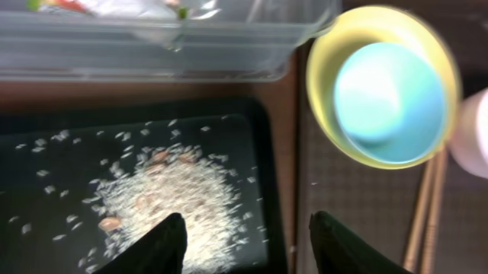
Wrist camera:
fingertip distance (the black tray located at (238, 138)) ... 166 mm
end effector lateral offset to the light blue bowl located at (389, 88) ... 168 mm to the right
fingertips to the light blue bowl along approach axis ... 214 mm
